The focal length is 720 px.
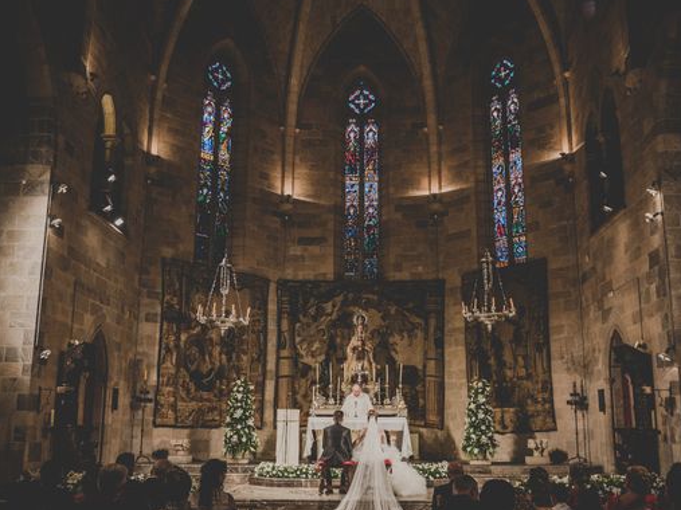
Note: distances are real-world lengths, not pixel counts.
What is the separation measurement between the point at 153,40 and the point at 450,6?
8855 mm

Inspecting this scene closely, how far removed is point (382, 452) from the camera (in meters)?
11.7

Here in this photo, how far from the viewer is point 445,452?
64.1ft

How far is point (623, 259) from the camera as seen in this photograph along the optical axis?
14829 mm

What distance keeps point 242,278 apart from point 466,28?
10179 mm

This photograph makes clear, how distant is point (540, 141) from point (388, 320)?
21.4 feet

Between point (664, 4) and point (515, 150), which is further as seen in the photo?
point (515, 150)

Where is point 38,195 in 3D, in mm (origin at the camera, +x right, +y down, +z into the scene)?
(-5551, -1093, 13442)

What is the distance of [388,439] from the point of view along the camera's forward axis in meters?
16.8

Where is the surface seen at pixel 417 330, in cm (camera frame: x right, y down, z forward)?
(220, 218, 2050)

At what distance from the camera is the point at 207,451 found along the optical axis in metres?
18.6

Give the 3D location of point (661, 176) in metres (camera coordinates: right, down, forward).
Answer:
(5.86, -1.43, 13.01)

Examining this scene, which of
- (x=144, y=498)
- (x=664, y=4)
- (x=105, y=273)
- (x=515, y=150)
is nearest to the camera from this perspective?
(x=144, y=498)

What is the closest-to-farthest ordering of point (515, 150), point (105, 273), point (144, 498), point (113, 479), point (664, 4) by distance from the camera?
1. point (144, 498)
2. point (113, 479)
3. point (664, 4)
4. point (105, 273)
5. point (515, 150)

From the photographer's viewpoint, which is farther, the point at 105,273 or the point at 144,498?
the point at 105,273

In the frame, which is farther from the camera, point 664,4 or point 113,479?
point 664,4

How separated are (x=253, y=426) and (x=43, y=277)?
659 centimetres

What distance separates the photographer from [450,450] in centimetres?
1953

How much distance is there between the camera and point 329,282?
68.9 ft

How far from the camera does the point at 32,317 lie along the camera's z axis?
42.5 feet

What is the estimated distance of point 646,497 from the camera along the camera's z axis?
7.60 metres

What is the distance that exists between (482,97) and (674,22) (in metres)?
8.64

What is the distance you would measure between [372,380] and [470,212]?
5.63 meters
